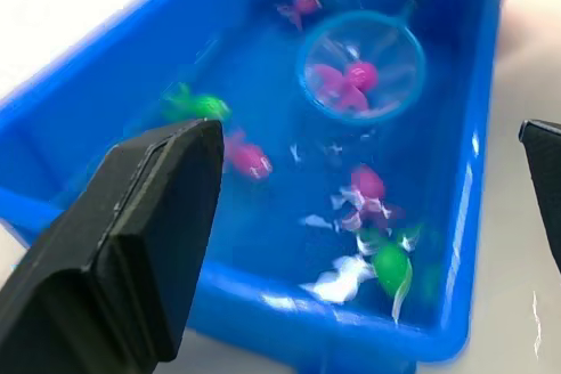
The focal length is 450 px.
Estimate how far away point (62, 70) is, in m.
0.20
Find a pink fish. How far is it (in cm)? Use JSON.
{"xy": [246, 157], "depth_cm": 23.8}
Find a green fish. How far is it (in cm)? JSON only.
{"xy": [186, 104], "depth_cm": 25.8}
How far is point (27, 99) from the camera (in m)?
0.18
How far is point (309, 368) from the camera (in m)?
0.17
